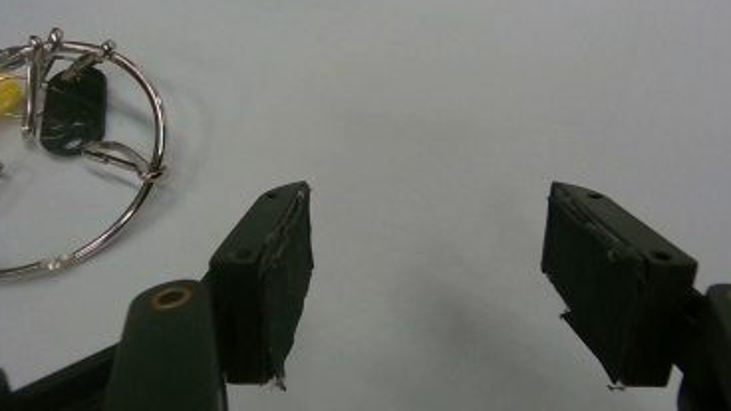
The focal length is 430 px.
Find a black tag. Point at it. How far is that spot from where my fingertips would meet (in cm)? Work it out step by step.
Where the fingertips would meet: at (424, 213), depth: about 11.2 cm
Black tag: at (76, 98), depth: about 17.2 cm
Forward = object depth - fingertip depth = 17.2 - 11.2 = 6.0 cm
Right of the fingertips: about -13.5 cm
Down from the fingertips: about -4.3 cm
Total distance = sqrt(forward^2 + right^2 + down^2) = sqrt(6.0^2 + (-13.5)^2 + (-4.3)^2) = 15.4 cm
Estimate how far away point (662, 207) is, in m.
0.156
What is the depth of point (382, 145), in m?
0.168
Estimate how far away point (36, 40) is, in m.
0.157
